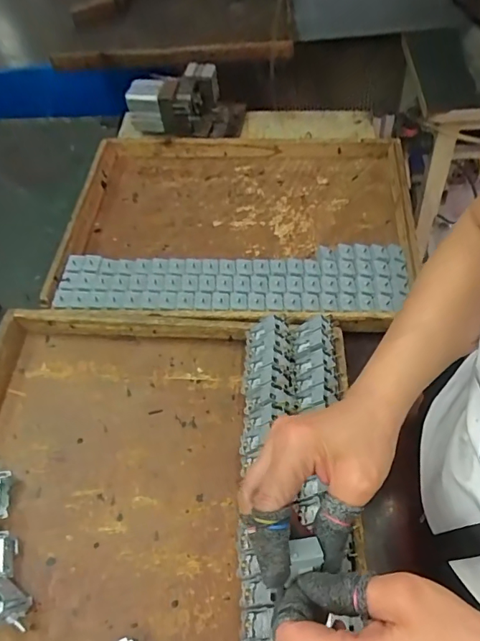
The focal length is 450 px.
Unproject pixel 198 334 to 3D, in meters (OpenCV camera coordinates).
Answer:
(-0.048, 0.023, 0.577)

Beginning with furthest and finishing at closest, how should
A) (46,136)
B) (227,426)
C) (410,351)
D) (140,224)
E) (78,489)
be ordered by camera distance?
(46,136) > (140,224) > (227,426) > (78,489) > (410,351)

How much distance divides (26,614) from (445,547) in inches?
14.46

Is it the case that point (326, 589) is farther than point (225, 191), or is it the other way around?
point (225, 191)

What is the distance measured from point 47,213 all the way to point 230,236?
31.2 cm

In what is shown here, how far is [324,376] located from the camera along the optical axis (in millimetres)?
480

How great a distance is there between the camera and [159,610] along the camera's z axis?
0.38 meters

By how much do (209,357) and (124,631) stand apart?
0.31 m

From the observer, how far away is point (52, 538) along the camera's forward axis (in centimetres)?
41.8

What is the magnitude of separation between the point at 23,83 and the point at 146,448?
91.7 centimetres

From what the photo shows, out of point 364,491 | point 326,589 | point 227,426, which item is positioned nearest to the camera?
point 326,589

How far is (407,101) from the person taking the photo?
1242 millimetres

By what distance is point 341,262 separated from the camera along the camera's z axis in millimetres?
641

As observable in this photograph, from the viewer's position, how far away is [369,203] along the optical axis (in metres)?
0.75

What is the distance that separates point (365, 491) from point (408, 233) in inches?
19.79

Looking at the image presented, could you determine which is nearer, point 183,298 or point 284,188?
point 183,298

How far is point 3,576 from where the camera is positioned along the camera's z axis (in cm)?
38.6

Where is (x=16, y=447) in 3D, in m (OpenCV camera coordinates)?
(-0.228, 0.135, 0.481)

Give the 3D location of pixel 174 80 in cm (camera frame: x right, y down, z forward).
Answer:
(-10.7, -41.3, 93.7)

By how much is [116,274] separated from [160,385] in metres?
0.20

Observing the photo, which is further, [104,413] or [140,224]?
[140,224]

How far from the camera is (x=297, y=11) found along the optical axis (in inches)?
45.06

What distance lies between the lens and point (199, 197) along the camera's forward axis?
31.79 inches
